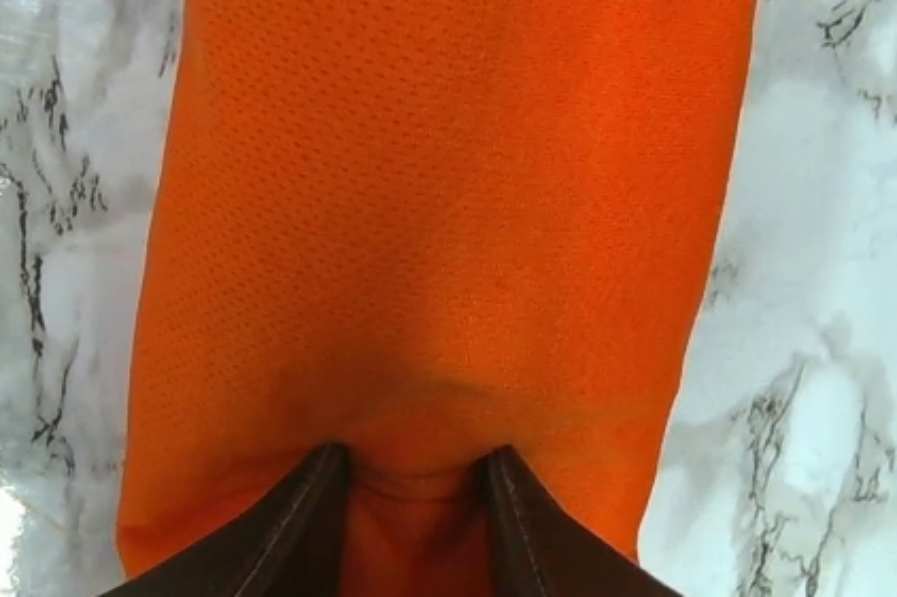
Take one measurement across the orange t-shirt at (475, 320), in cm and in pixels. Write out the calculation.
Real size ≈ 8.8 cm
Edge pixels: (146, 277), (683, 348)
Size in the image = √((683 − 146)² + (348 − 277)²) = 542 px
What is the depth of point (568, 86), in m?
0.113
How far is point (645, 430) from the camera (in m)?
0.147
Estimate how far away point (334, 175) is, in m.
0.108
